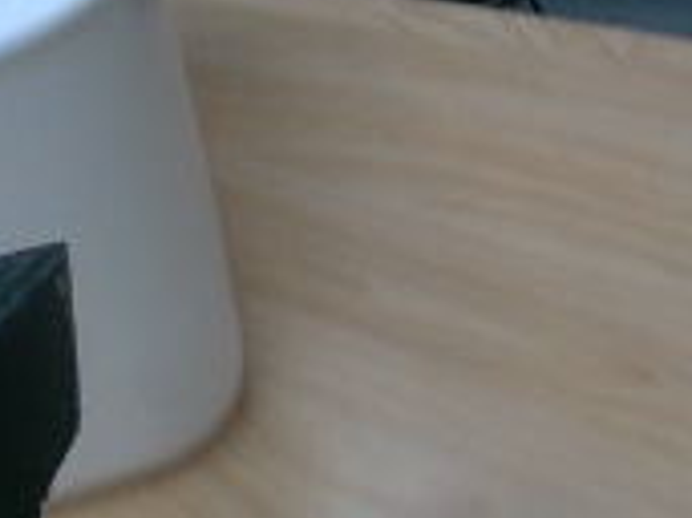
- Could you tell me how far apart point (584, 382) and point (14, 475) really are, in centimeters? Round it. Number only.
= 21
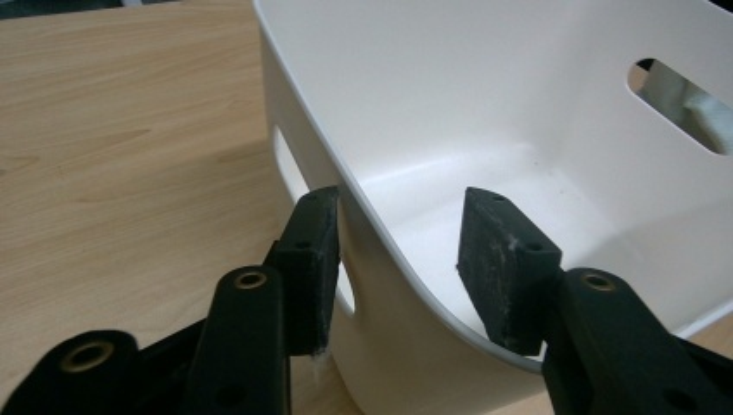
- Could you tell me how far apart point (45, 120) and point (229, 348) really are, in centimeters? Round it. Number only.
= 33
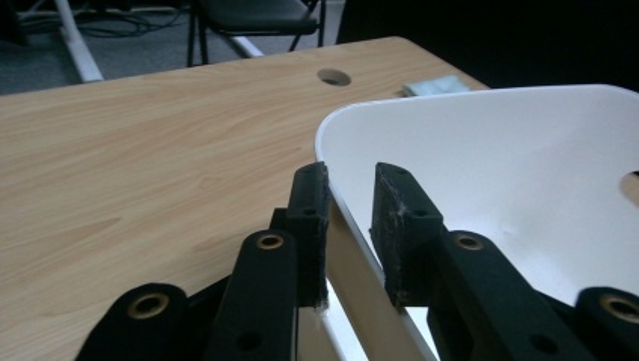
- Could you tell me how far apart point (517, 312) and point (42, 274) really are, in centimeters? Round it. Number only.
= 26
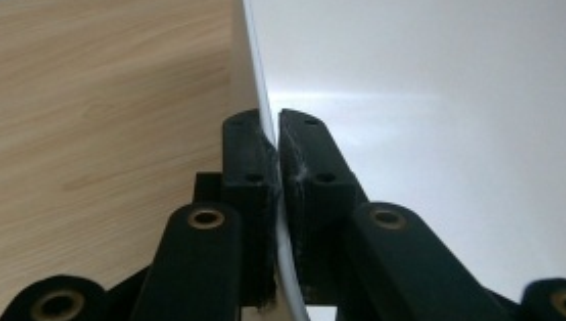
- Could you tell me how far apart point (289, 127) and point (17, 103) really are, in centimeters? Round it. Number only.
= 27
